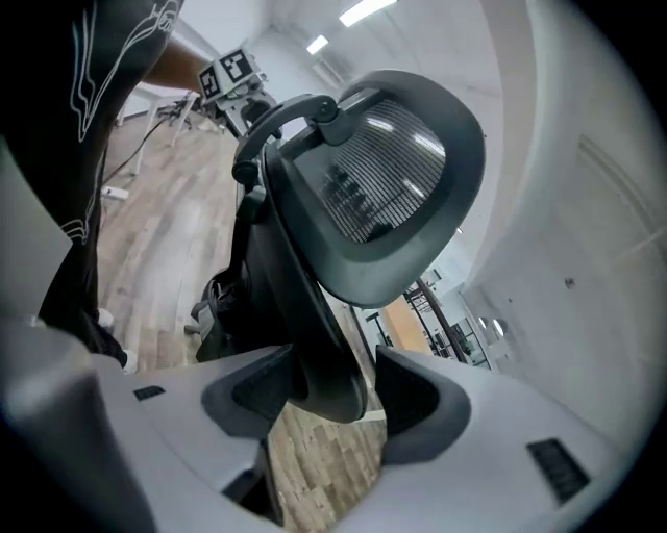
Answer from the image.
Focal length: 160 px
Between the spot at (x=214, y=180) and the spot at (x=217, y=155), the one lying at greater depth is the spot at (x=217, y=155).
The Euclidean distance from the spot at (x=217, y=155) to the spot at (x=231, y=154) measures 0.46 meters.
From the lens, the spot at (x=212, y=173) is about 1.54 meters away.
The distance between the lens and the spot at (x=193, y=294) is 0.79 meters.
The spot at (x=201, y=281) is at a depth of 0.88 meters.
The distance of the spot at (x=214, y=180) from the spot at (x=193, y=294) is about 1.52 meters.
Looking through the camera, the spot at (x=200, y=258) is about 0.95 meters away.
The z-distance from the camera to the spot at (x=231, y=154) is 2.17 meters.
